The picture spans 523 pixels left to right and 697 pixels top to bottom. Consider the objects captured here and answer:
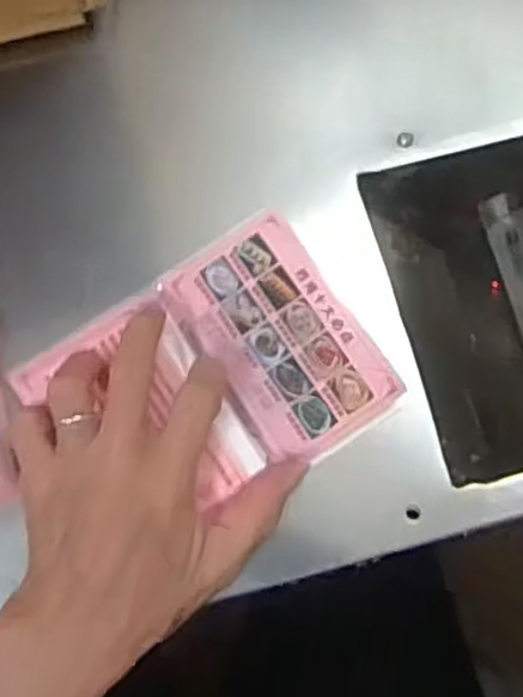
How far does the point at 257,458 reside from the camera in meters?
0.395

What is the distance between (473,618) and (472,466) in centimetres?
64.0

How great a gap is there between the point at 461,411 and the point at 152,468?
0.194m

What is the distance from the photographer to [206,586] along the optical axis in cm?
36.7

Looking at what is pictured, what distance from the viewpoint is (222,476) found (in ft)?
1.278

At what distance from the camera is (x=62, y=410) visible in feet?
1.180

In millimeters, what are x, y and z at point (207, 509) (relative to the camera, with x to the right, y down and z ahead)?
(-25, 75, 385)

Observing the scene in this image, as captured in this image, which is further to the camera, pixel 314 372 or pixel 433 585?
pixel 433 585

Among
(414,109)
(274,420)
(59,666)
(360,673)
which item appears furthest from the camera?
(360,673)

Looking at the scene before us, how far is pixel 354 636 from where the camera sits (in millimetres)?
567

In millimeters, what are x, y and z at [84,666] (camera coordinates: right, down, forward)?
(-73, 131, 347)

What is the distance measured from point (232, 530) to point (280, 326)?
0.343 feet

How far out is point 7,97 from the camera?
1.595 ft

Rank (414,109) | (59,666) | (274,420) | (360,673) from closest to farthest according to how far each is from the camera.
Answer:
(59,666) < (274,420) < (414,109) < (360,673)

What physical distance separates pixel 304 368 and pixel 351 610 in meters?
0.238

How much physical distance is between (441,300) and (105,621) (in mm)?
273

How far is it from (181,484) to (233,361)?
8.0 cm

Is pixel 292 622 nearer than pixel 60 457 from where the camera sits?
No

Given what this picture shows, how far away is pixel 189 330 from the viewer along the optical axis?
1.364 feet

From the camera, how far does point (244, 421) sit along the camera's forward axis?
39.9 centimetres

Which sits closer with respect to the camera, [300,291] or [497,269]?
[300,291]

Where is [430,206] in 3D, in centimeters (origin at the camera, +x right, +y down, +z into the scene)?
(10.9, -9.2, 50.6)

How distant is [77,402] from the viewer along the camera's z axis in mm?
361
